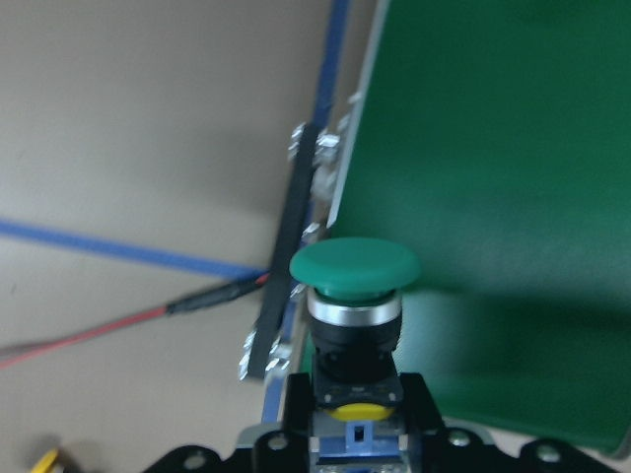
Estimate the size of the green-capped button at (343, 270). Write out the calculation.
True size: about 4.2 cm
Opposite edges: (290, 270), (419, 270)
Size in the image = 419 - 290 = 129 px
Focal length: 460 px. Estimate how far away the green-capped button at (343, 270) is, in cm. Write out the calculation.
Depth = focal length * true size / size in the image = 460 * 4.2 / 129 = 15.0 cm
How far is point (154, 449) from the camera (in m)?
0.31
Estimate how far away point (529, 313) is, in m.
0.20
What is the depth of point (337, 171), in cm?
19.7
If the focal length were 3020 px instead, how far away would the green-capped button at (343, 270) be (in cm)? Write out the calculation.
Depth = focal length * true size / size in the image = 3020 * 4.2 / 129 = 98.3 cm
